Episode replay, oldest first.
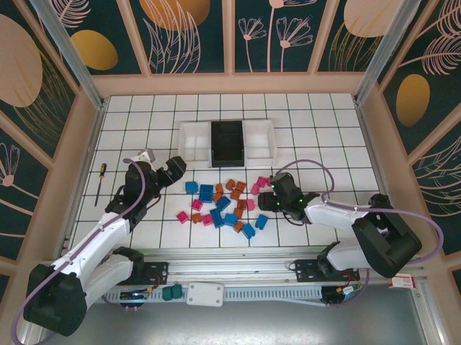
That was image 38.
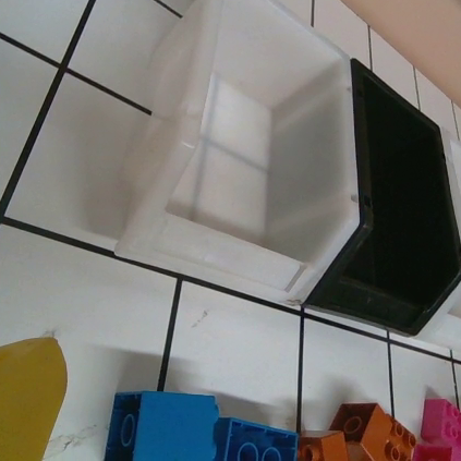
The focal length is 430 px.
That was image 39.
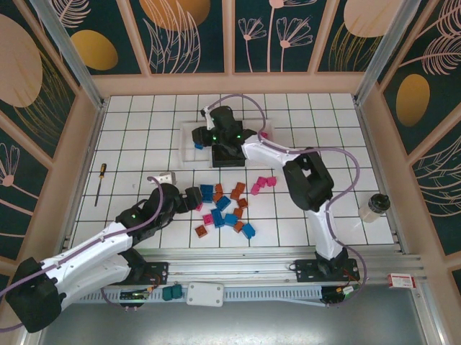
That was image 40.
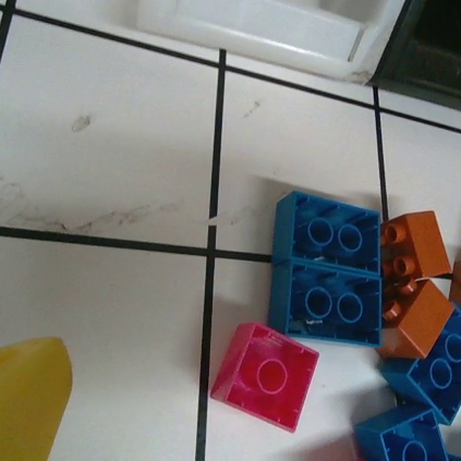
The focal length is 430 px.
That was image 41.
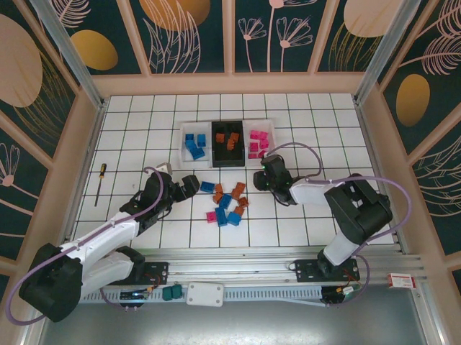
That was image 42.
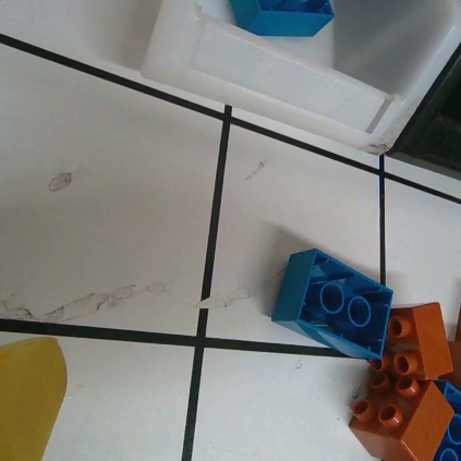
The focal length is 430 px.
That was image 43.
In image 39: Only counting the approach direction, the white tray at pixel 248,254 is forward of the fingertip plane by 13.4 cm.
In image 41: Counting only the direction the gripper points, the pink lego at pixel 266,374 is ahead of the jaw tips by 5.3 cm.
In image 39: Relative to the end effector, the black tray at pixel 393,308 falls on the right.
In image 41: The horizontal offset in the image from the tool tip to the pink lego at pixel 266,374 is 0.3 cm left.
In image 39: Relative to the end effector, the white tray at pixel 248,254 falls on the left.
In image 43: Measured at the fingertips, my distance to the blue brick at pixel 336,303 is 9.5 cm.
